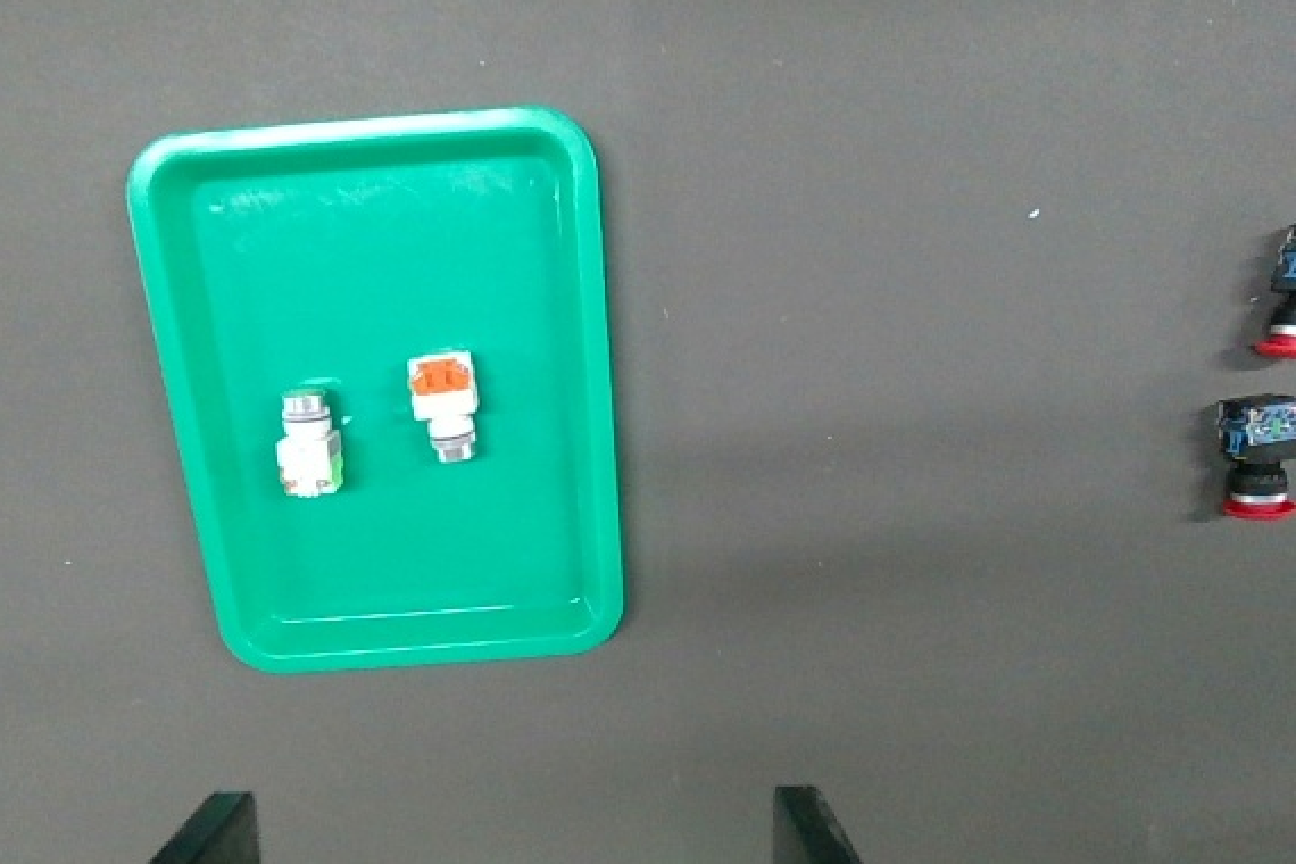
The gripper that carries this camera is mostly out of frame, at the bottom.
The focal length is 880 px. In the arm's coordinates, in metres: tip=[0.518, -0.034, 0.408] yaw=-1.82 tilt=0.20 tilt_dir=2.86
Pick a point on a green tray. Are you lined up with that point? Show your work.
Green tray: at (328, 253)
Going straight down, the gripper lands at: (561, 431)
Gap right in the image ~ -0.136 m
Gap up in the image ~ 0.112 m
Image right, in the arm's axes = (cos(yaw), sin(yaw)) = (cos(-1.82), sin(-1.82)) = (-0.247, -0.969)
Image up, in the arm's axes = (-sin(yaw), cos(yaw)) = (0.969, -0.247)
Move = gap right * image right + gap up * image up = -0.136 * (-0.247, -0.969) + 0.112 * (0.969, -0.247) = (0.142, 0.104) m
New position = tip + move = (0.518, -0.034) + (0.142, 0.104) = (0.660, 0.070) m
Distance to move = sqrt(0.142**2 + 0.104**2) = 0.176 m
Lined up (within 0.02 m)? 0.176 >= 0.02, so no
